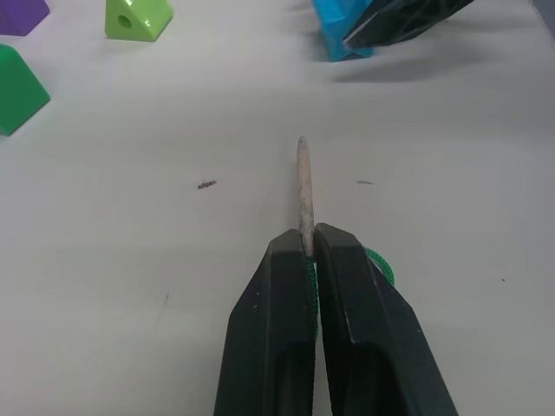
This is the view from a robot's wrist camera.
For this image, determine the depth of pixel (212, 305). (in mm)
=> About 105 mm
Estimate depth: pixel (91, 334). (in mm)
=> About 102 mm
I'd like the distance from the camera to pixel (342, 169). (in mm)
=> About 132 mm
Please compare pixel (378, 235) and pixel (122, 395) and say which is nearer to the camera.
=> Pixel (122, 395)
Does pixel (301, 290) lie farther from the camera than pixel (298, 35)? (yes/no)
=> No
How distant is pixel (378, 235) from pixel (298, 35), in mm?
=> About 132 mm
